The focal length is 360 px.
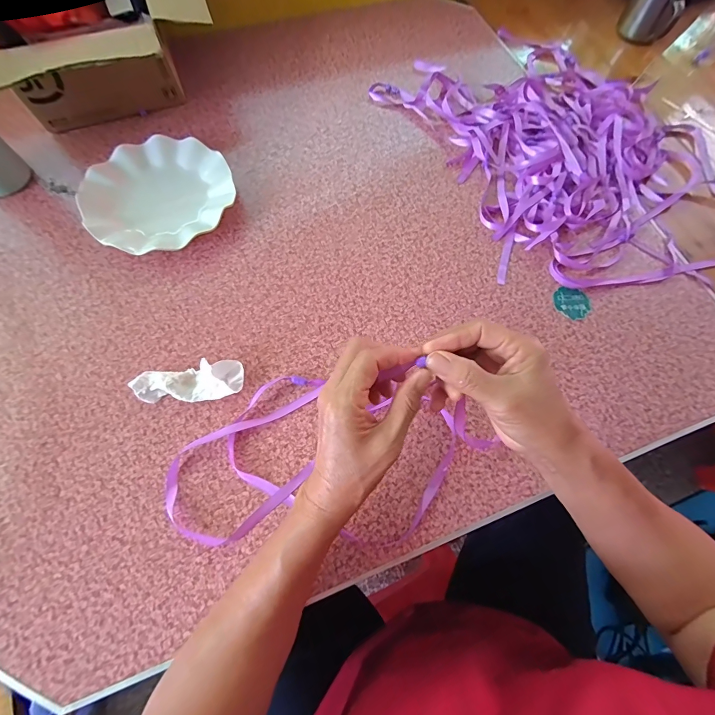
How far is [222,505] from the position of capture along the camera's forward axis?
0.35 meters

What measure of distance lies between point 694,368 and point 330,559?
1.467ft

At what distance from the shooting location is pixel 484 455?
36.9cm

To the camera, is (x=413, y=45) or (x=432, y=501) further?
(x=413, y=45)

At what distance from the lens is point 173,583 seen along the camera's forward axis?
0.33 metres

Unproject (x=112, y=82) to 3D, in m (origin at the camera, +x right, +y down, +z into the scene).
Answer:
(-0.328, -0.369, 0.481)

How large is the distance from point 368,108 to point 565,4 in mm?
526

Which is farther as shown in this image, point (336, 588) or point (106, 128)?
point (106, 128)

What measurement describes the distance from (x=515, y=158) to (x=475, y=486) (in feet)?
1.49

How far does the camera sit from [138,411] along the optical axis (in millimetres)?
380

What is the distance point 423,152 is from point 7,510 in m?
0.64

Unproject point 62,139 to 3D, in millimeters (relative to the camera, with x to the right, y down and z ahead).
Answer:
(-415, -307, 509)

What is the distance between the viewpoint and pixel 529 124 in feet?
1.74

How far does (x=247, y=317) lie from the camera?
0.42m

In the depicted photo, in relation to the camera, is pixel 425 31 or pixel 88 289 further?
pixel 425 31

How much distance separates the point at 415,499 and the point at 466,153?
47.0 centimetres

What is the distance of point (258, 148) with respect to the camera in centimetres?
51.3

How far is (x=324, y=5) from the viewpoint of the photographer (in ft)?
2.02

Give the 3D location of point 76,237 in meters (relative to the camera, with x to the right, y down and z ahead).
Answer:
(-0.346, -0.148, 0.448)

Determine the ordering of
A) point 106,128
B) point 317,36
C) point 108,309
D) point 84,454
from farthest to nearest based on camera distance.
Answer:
point 317,36 > point 106,128 > point 108,309 > point 84,454

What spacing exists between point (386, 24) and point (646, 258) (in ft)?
1.90

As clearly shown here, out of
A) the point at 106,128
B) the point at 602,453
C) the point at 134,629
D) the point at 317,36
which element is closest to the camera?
the point at 602,453

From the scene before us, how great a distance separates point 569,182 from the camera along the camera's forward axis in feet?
1.54
